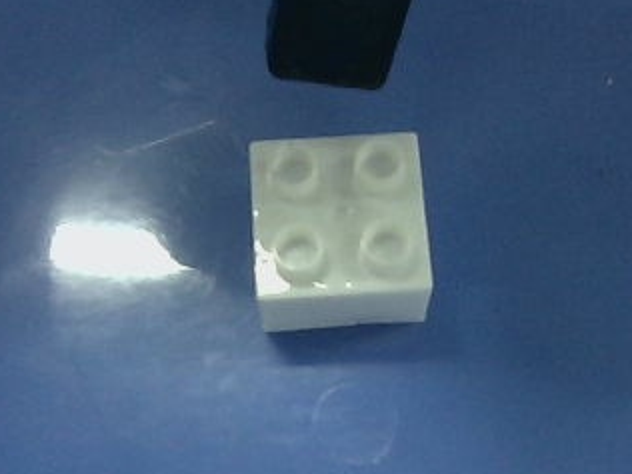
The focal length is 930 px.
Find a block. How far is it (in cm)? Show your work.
Location: (341, 219)
Opposite edges: (335, 138), (345, 324)
Size in the image = √((345 − 335)² + (324 − 138)²) = 186 px
Actual size ≈ 3.5 cm
Depth = focal length × actual size ÷ size in the image = 930 × 3.5 ÷ 186 = 17.5 cm
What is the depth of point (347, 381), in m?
0.183
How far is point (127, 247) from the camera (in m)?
0.191
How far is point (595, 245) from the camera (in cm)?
19.4
